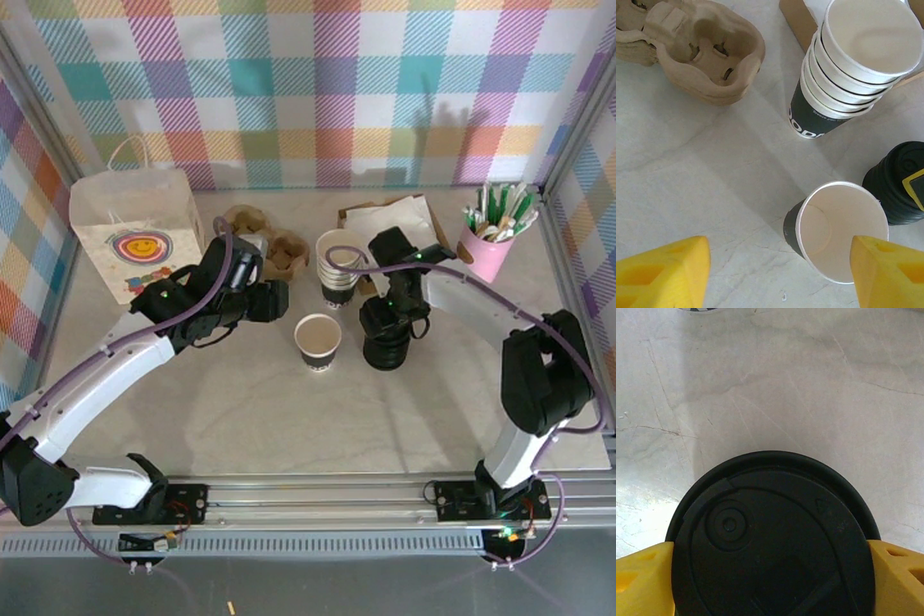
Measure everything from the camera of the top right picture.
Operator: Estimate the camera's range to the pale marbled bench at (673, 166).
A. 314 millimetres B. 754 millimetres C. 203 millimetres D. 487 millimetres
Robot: A. 314 millimetres
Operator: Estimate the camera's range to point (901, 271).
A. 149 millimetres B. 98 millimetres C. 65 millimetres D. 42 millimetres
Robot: C. 65 millimetres
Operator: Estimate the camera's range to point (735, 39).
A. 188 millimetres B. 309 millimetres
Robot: B. 309 millimetres
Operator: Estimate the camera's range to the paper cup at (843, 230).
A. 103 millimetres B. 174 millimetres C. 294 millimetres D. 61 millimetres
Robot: C. 294 millimetres
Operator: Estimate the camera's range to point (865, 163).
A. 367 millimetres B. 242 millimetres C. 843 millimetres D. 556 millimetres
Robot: A. 367 millimetres
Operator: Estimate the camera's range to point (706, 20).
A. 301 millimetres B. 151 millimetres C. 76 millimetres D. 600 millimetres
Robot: A. 301 millimetres
